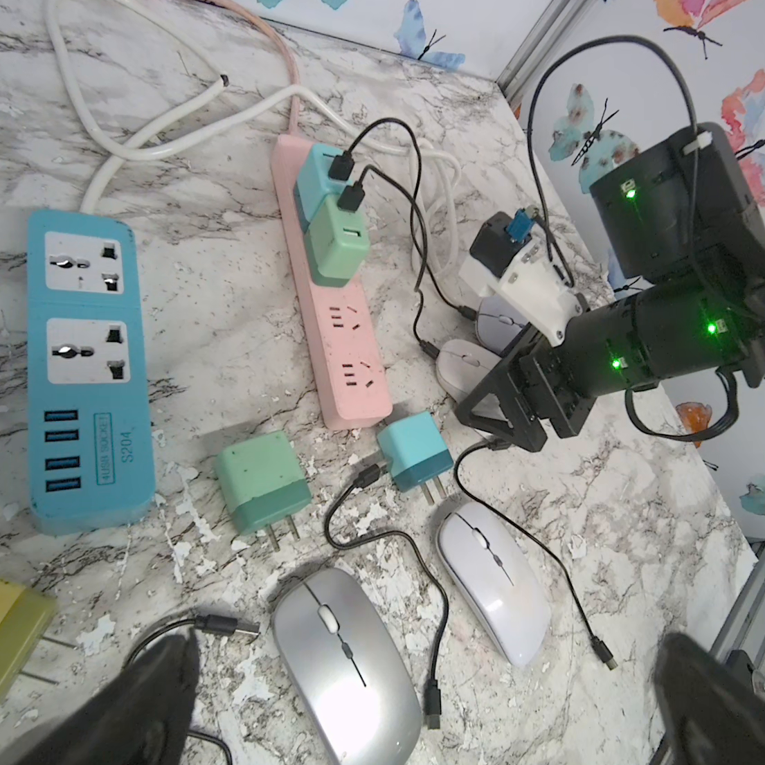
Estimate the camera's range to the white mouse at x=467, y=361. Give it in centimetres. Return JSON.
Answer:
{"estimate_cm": 40.6}
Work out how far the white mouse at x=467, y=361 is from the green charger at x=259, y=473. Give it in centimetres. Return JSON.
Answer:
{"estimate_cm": 20.6}
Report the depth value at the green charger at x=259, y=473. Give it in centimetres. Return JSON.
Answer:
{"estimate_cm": 26.5}
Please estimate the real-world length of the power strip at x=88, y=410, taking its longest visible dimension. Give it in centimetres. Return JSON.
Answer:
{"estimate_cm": 16.1}
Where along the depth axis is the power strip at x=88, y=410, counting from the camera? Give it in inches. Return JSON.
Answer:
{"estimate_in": 8.9}
